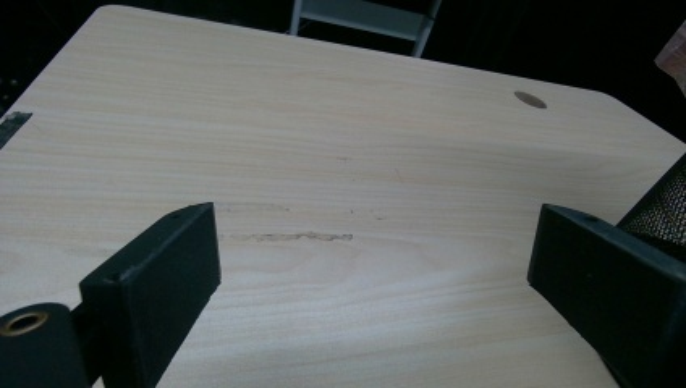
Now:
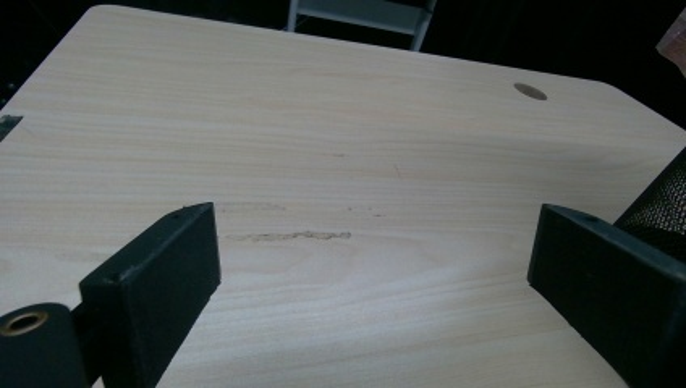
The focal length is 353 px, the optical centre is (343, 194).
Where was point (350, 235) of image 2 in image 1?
[352, 236]
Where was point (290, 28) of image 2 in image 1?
[293, 31]
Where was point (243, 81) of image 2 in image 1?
[248, 83]
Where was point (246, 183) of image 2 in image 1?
[251, 184]
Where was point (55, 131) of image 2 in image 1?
[64, 129]
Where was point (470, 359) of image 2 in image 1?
[468, 361]
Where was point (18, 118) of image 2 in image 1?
[28, 115]
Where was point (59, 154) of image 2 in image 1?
[67, 151]
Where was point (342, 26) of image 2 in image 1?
[344, 31]
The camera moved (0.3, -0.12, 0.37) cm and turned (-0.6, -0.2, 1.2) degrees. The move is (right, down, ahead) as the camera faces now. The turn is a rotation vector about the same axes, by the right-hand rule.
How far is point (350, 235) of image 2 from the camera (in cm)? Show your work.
In image 1: (352, 236)
Lens distortion: small
With the camera's turn undone = (352, 236) rotated by (0.6, 0.2, -1.2) degrees = (354, 232)
Disparity in x = 354 - 350 = 4 px, too small to triangulate
Depth by eye ≈ 22.2 cm
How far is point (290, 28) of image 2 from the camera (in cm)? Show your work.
In image 1: (293, 31)
Lens distortion: small
With the camera's turn undone = (293, 31) rotated by (0.6, 0.2, -1.2) degrees = (291, 28)
Disparity in x = 291 - 290 = 1 px, too small to triangulate
Depth by eye ≈ 187.1 cm
